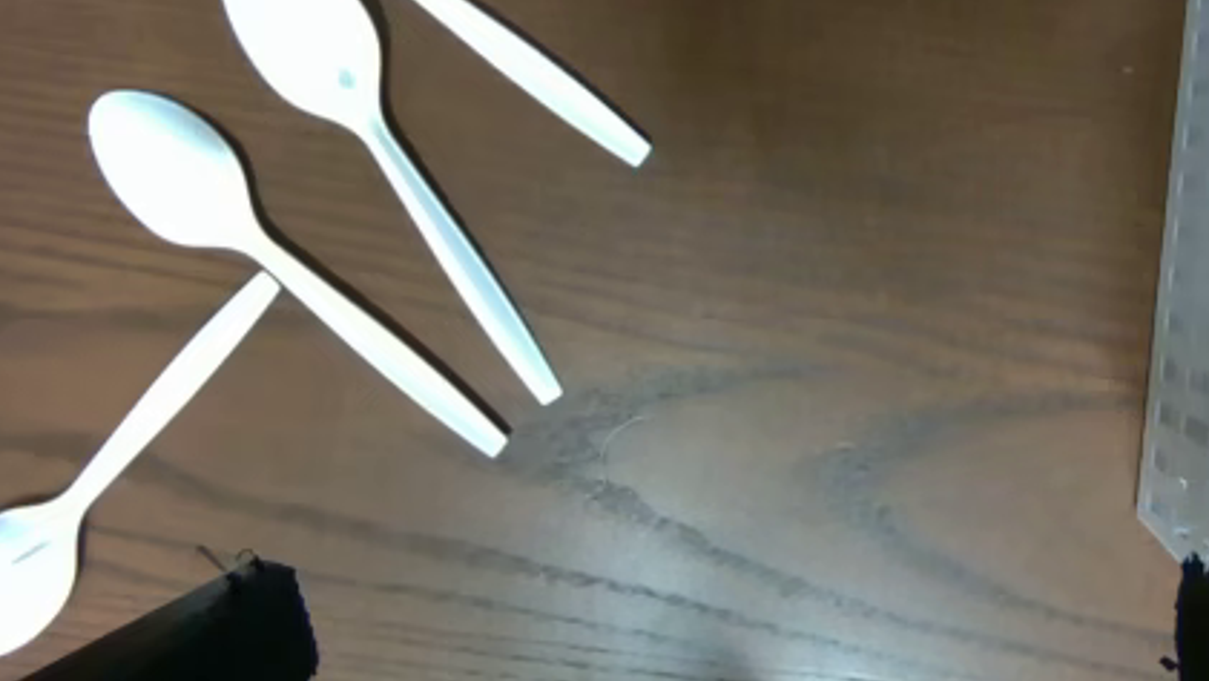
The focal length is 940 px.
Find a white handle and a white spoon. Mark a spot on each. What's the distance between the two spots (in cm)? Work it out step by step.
White handle: at (351, 323), depth ~ 29.1 cm
White spoon: at (305, 30), depth ~ 28.1 cm
Offset in the image plane ~ 9.0 cm
Depth offset = 29.1 - 28.1 = 1.0 cm
Straight-line distance = sqrt(offset in the image plane**2 + depth offset**2) = sqrt(9.0**2 + 1.0**2) = 9.1 cm
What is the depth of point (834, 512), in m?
0.292
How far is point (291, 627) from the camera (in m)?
0.095
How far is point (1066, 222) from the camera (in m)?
0.284
